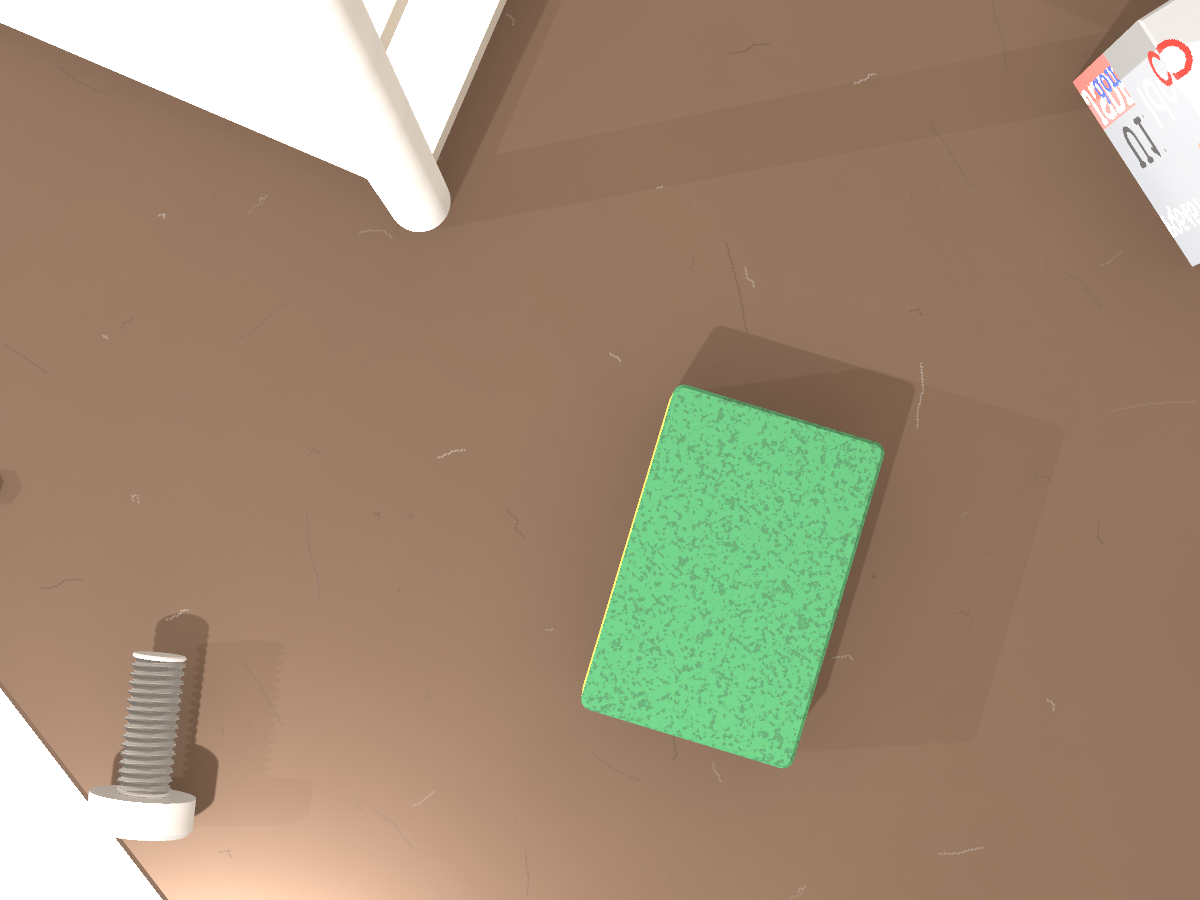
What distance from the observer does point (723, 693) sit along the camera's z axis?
0.540 meters

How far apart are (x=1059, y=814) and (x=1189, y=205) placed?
182 mm

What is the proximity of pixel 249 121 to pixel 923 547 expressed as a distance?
0.776ft

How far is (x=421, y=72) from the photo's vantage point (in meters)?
0.571

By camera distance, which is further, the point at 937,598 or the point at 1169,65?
the point at 937,598

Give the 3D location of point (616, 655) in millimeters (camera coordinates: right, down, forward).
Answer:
(5, 57, 540)

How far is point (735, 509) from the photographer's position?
542 mm

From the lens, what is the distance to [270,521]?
57.9 centimetres

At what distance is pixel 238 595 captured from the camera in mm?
578

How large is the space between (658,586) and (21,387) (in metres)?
0.202

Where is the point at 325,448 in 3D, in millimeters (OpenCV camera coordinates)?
(-82, 0, 579)

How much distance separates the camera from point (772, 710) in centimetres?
53.9

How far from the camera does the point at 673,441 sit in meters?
0.543

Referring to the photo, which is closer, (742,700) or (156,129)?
(742,700)

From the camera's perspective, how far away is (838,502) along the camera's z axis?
0.542m

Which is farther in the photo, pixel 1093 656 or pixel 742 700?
pixel 1093 656

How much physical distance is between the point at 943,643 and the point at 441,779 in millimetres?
155
